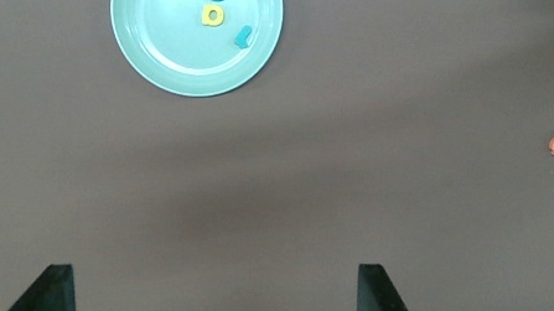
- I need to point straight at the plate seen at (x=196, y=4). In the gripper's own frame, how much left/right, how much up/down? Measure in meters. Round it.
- Left: 0.05 m, then up: 0.13 m
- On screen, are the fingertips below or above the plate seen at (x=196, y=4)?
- Below
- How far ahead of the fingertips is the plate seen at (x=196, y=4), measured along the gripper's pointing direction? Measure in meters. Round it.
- 0.41 m
